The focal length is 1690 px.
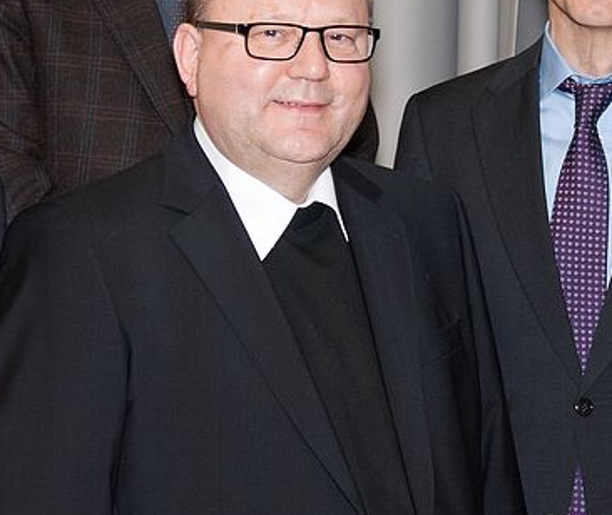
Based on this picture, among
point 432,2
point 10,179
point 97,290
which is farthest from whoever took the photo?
point 432,2

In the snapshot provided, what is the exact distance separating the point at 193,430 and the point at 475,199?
2.02 feet

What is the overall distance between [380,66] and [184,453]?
1.81m

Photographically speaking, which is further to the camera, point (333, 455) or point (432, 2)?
point (432, 2)

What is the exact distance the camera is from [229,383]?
5.45 feet

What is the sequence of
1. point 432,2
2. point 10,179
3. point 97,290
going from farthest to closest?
point 432,2 → point 10,179 → point 97,290

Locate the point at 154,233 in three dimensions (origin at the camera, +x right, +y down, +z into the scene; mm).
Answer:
(-151, -24, 1691)

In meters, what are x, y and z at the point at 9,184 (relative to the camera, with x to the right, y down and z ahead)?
(-0.38, -0.09, 2.17)

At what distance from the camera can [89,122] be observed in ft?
7.35

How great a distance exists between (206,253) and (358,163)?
0.31 metres

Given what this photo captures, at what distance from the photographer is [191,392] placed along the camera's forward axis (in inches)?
65.2

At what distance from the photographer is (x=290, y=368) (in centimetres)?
167

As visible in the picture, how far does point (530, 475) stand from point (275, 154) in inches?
23.1

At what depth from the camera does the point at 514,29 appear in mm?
3221

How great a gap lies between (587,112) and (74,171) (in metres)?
0.67

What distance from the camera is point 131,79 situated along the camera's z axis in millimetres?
2251

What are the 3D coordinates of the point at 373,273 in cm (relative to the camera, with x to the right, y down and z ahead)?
(7, 2, 181)

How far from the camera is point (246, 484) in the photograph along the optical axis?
1657mm

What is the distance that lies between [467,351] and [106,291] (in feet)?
1.44

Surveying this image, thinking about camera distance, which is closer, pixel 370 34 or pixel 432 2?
pixel 370 34

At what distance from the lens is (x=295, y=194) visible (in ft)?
5.81

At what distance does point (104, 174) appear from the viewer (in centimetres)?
224
